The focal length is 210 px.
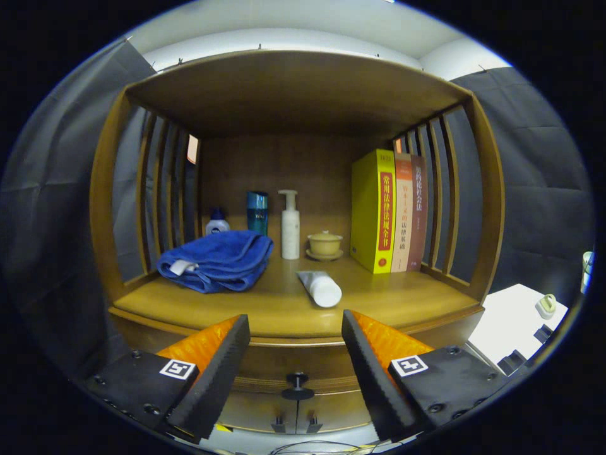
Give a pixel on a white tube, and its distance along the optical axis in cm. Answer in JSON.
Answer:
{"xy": [319, 287], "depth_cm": 25.6}

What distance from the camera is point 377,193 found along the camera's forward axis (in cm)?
37.8

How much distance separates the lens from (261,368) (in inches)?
7.08

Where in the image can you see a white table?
[517,323]

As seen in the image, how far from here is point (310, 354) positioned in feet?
0.59

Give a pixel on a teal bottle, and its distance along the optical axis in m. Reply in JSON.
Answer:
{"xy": [257, 211], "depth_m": 0.482}

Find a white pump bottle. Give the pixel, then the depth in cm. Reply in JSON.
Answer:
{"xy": [290, 225], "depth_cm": 49.8}

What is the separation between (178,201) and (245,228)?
195 mm

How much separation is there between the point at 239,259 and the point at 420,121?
1.596 feet

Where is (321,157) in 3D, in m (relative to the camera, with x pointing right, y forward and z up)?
(0.051, 0.524, 0.216)

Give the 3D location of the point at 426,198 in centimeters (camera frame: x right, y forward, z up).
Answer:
(26.2, 38.1, 7.2)

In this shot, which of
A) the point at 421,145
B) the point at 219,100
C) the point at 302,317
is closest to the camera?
the point at 302,317

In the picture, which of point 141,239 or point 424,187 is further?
point 424,187

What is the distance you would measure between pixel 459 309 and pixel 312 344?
22.0 cm

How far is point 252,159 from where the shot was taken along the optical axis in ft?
1.68

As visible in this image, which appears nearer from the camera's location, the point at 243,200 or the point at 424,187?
the point at 424,187

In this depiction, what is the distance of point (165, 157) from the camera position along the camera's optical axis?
0.34m

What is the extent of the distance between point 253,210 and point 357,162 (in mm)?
290

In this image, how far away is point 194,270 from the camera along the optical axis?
10.97 inches

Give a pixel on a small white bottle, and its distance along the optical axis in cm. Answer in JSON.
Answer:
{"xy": [217, 222], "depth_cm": 48.7}

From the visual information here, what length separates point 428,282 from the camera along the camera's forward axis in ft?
1.06

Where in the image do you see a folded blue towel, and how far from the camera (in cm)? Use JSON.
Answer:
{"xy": [217, 261], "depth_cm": 29.4}

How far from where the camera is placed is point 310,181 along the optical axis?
20.86 inches
